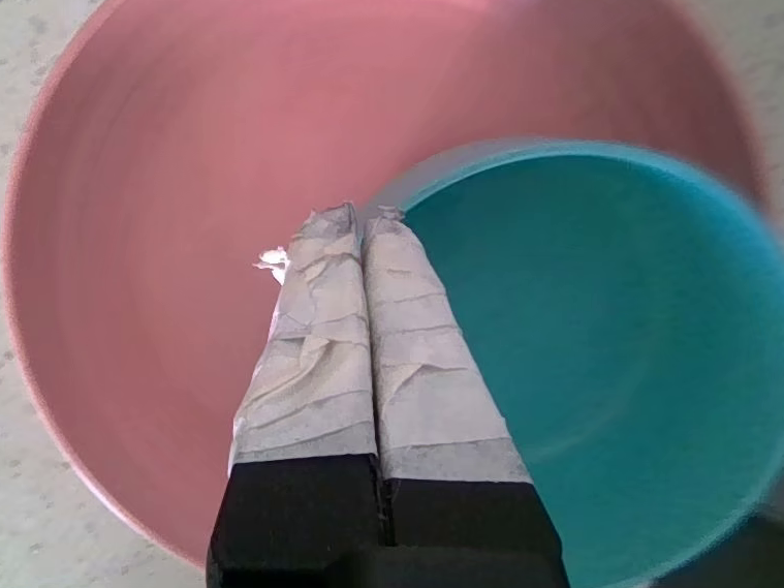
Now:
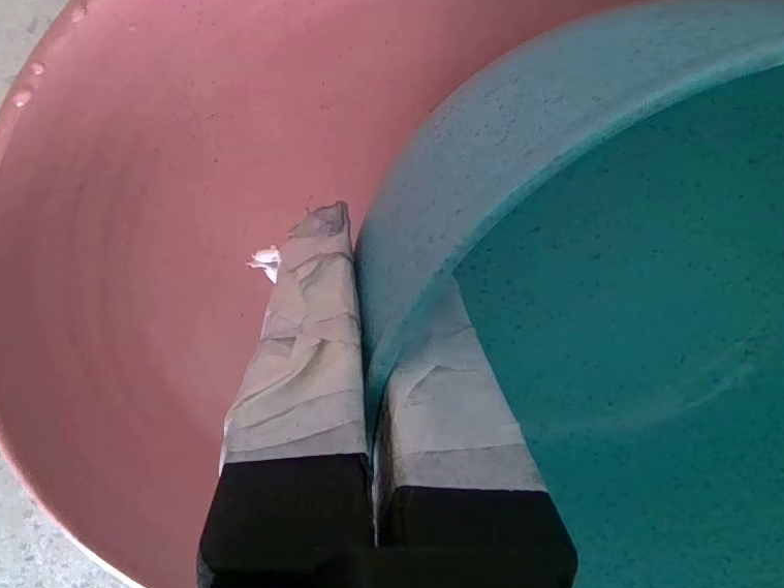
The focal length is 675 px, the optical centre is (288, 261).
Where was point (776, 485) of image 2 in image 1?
[628, 468]
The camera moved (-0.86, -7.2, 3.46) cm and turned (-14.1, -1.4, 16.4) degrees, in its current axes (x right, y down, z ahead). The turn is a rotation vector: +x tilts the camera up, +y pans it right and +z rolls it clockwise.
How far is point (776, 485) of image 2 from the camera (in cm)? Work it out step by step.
Same point in image 1: (628, 468)
Lens distortion: small
With the camera's turn undone = (628, 468) rotated by (14.1, 1.4, -16.4) degrees = (660, 196)
Shift in y = 196 - 485 = -289 px
Pixels from centre = 196 - 261 = -65 px
Depth = (focal length · move down - pixels from centre · move ahead) / shift = (675 · (-7.2) - (-65) · 3.46) / (-289) = (-4860 - (-224.9)) / (-289) = -4635.1 / (-289) = 16.0 cm
